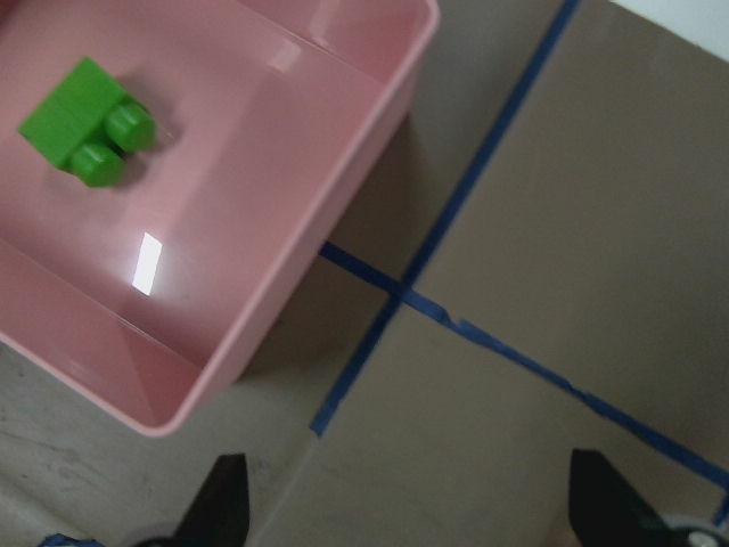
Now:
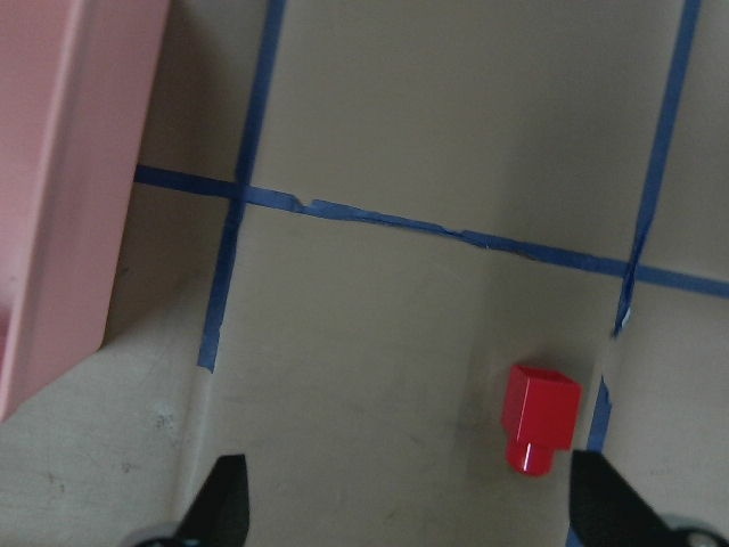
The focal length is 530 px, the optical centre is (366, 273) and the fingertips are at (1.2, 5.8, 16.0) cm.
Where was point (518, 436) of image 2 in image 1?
out of view
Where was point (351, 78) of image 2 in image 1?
[528, 226]
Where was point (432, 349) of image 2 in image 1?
[523, 492]
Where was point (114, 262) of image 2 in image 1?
[277, 313]
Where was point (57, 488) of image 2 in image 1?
[146, 490]
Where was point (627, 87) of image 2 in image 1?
out of view
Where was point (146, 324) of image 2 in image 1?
[280, 375]
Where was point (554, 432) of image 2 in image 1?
out of view
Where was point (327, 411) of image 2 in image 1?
[406, 513]
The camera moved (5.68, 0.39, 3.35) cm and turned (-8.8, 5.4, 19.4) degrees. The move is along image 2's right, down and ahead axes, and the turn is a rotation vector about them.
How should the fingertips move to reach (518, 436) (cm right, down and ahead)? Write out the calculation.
Same point in image 1: out of view, so can't triangulate
Estimated depth ~ 28.3 cm
Right of the camera = (x - centre x) * depth / focal length = (518 - 366) * 28.3 / 530 = 8.1 cm
Down from the camera = (y - centre y) * depth / focal length = (436 - 273) * 28.3 / 530 = 8.7 cm
From the fingertips = (right, down, depth) - fingertips = (8.1, 8.7, 28.3) - (1.2, 5.8, 16.0) = (6.9, 2.9, 12.3) cm
Between the fingers? no
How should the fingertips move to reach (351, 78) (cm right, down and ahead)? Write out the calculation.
Same point in image 1: (528, 226)
Lens distortion: small
With the camera's turn undone = (528, 226) rotated by (8.8, -5.4, -19.4) degrees = (441, 102)
Shift in x = 441 - 351 = 90 px
Pixels from centre = 441 - 366 = 75 px
Depth = (focal length * move right - pixels from centre * move ahead) / shift = (530 * 5.68 - 75 * 3.35) / 90 = (3010.4 - 251.25) / 90 = 2759.15 / 90 = 30.7 cm
Right of the camera = (x - centre x) * depth / focal length = (351 - 366) * 30.7 / 530 = -0.9 cm
Down from the camera = (y - centre y) * depth / focal length = (78 - 273) * 30.7 / 530 = -11.3 cm
From the fingertips = (right, down, depth) - fingertips = (-0.9, -11.3, 30.7) - (1.2, 5.8, 16.0) = (-2.1, -17.1, 14.7) cm
Between the fingers? no
